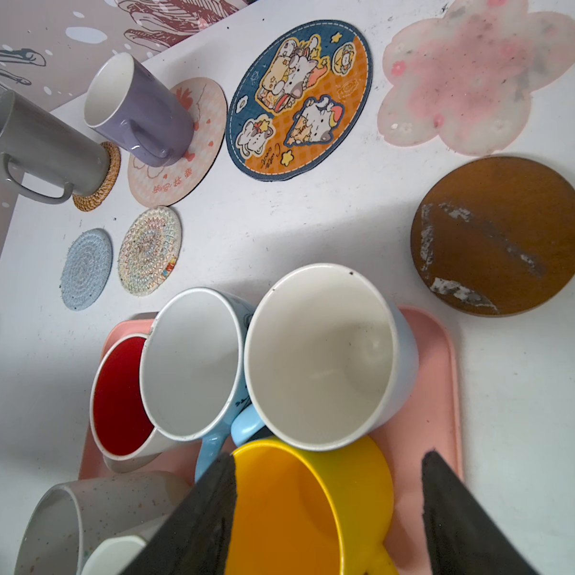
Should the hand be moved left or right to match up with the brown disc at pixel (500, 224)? Right
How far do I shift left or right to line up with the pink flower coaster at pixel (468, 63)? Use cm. 11.7cm to the right
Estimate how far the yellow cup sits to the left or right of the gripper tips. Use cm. 0.5cm to the left
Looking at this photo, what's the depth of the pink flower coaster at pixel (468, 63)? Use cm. Roughly 27.2cm
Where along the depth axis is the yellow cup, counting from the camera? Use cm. Roughly 21.8cm
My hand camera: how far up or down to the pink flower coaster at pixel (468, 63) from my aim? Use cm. 12.2cm up
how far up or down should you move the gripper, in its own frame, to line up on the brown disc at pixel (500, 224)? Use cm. 2.2cm up
